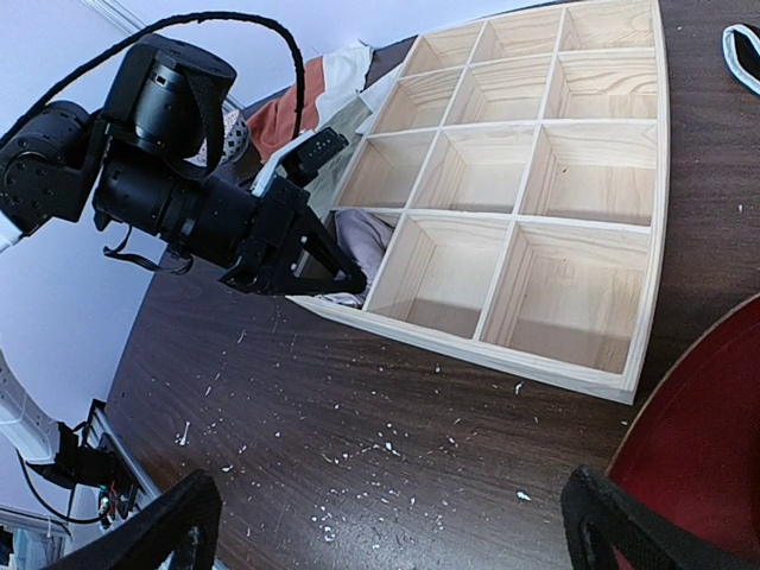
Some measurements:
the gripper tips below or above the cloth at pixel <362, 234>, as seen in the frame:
below
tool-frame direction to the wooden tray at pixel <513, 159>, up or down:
up
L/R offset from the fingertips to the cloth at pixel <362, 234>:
left 1.9 centimeters
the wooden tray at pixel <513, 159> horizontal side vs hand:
right
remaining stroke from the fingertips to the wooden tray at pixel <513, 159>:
25.8 centimeters
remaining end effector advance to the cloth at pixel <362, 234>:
24.2 centimeters
